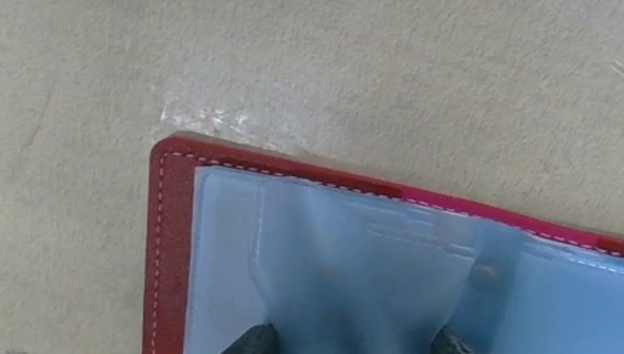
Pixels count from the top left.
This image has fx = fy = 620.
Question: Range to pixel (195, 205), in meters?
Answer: The camera is 0.152 m from pixel (195, 205).

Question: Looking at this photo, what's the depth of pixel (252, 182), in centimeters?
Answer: I'd say 14.6 cm.

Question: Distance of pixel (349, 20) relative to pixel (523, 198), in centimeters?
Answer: Close to 5.3 cm.

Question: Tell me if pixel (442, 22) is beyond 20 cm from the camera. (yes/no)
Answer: No

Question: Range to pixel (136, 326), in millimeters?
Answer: 169 mm or so.

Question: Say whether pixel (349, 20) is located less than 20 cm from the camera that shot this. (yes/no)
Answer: Yes

